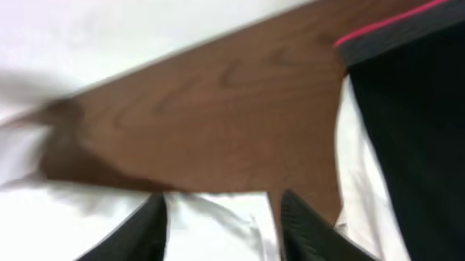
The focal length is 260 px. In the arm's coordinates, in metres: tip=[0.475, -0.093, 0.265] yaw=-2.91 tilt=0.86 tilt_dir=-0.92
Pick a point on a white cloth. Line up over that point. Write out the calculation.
White cloth: pixel (370, 229)
Where the gripper would land: (311, 209)
Error right in the picture ≈ 0.062 m
Error up in the picture ≈ -0.020 m
Picture right, in the arm's axes = (cos(yaw), sin(yaw)) = (cos(-2.91), sin(-2.91)) = (-0.973, -0.230)
Picture up, in the arm's axes = (-sin(yaw), cos(yaw)) = (0.230, -0.973)
Move = error right * picture right + error up * picture up = 0.062 * (-0.973, -0.230) + (-0.020) * (0.230, -0.973) = (-0.065, 0.005) m
Goal = tip + move = (0.475, -0.093) + (-0.065, 0.005) = (0.410, -0.088) m
Length of the move = sqrt((-0.065)^2 + 0.005^2) = 0.065 m
Lined up before moving (within 0.02 m)? 0.065 >= 0.02, so no
